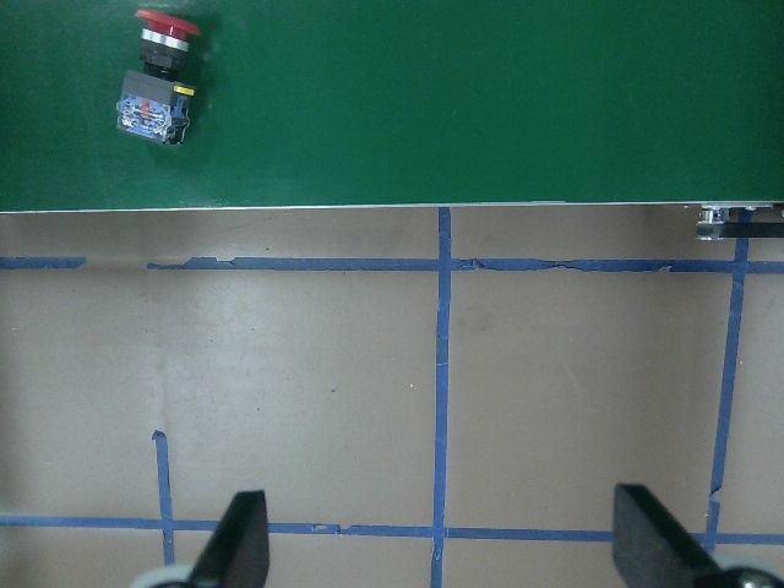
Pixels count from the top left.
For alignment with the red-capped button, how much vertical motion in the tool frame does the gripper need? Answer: up by 0.210 m
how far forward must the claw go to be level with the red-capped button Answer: 0.235 m
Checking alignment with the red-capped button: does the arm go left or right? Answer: left
